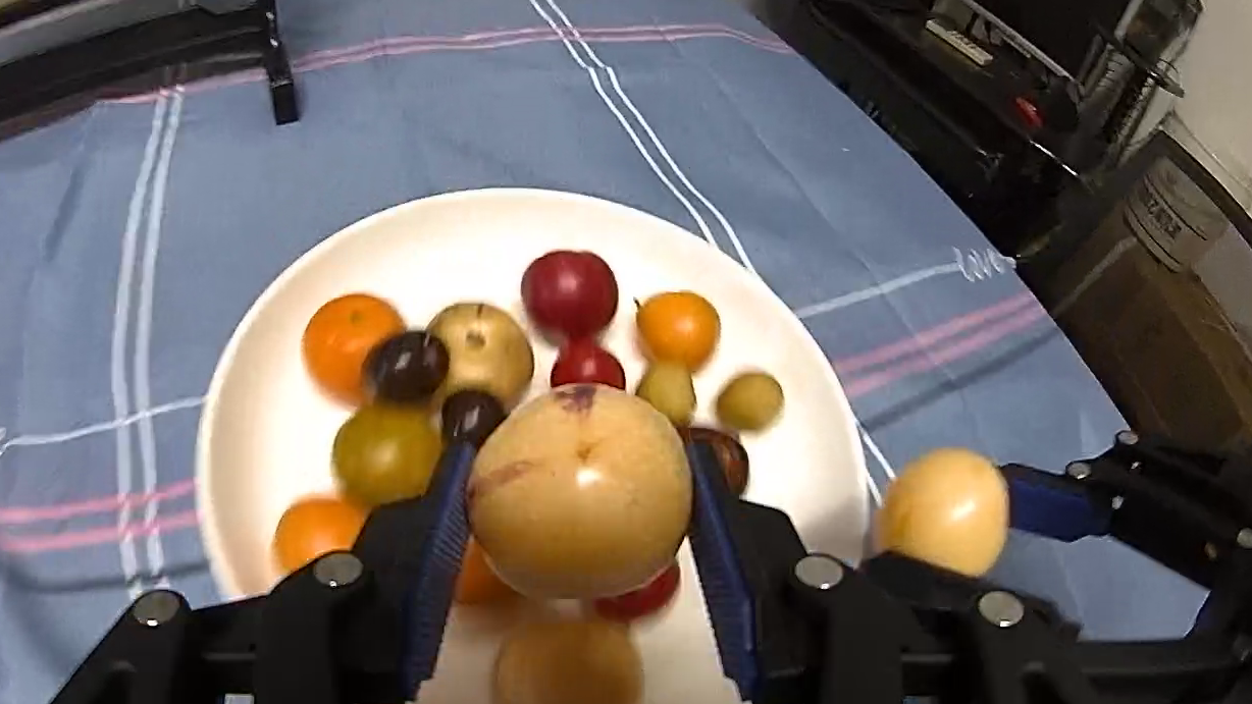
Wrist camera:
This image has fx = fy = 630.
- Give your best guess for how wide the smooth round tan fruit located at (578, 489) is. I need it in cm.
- 3.9 cm
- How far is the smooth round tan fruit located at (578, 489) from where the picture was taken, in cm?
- 9.7 cm
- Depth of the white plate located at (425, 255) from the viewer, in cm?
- 28.3 cm
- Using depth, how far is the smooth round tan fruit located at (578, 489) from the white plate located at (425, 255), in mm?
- 204 mm
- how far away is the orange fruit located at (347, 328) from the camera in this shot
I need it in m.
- 0.225 m
